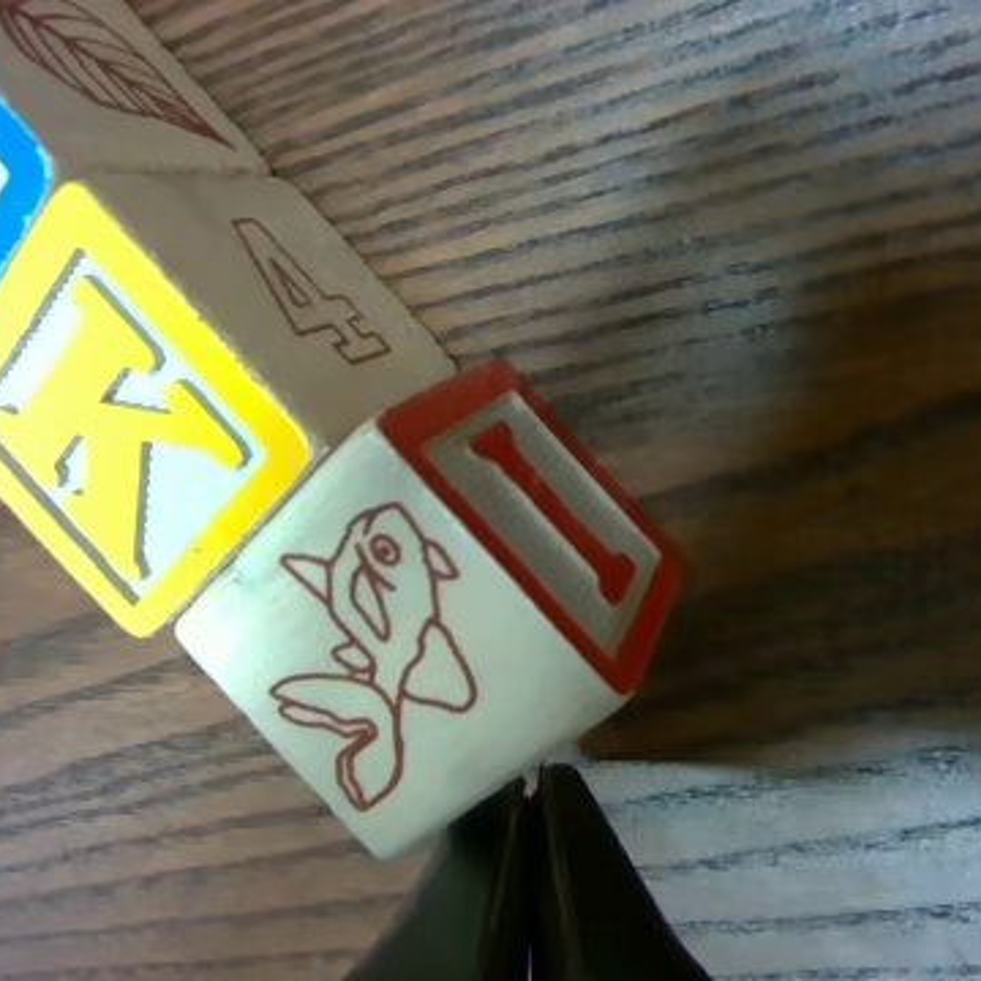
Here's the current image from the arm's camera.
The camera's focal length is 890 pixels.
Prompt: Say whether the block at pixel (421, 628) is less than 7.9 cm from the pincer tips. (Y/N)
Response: Y.

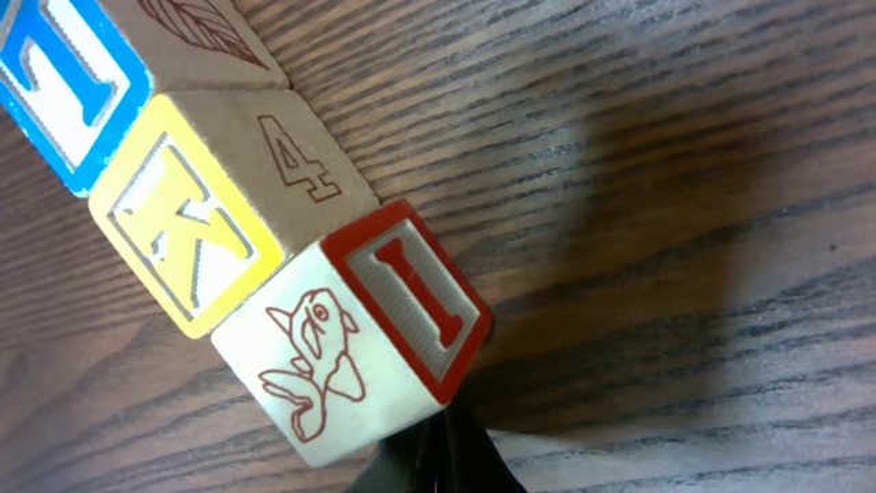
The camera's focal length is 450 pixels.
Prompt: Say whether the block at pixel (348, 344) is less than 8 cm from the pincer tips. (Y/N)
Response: Y.

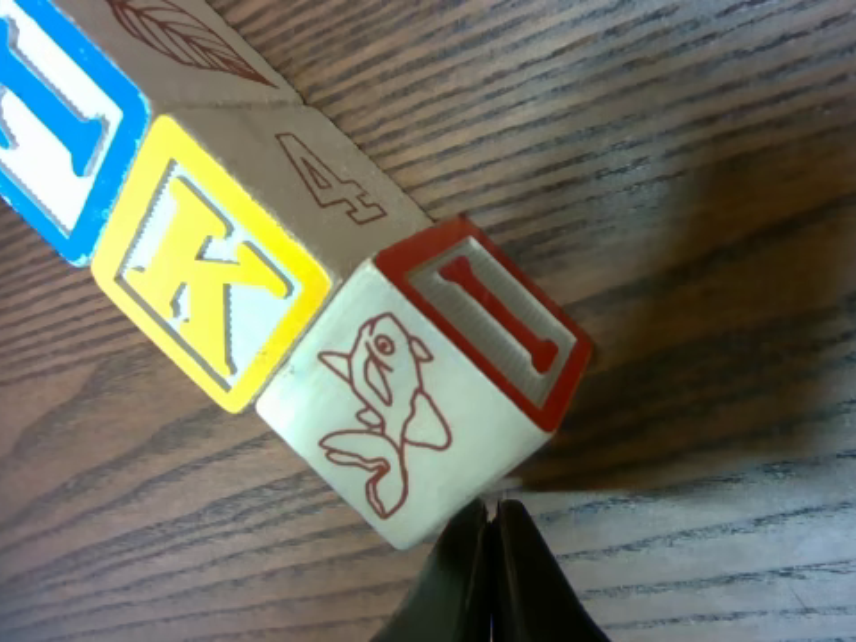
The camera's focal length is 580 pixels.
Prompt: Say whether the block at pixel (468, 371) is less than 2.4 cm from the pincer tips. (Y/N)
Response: N.

